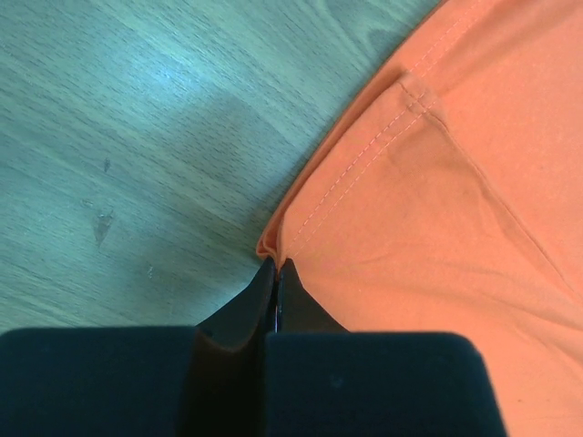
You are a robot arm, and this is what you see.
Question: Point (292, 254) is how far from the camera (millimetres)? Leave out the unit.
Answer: 162

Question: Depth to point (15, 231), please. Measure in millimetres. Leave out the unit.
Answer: 137

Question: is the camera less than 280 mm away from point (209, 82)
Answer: Yes

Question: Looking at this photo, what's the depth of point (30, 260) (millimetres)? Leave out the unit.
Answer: 141

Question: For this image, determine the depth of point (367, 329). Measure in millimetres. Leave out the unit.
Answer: 180

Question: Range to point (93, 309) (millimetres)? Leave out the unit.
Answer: 151

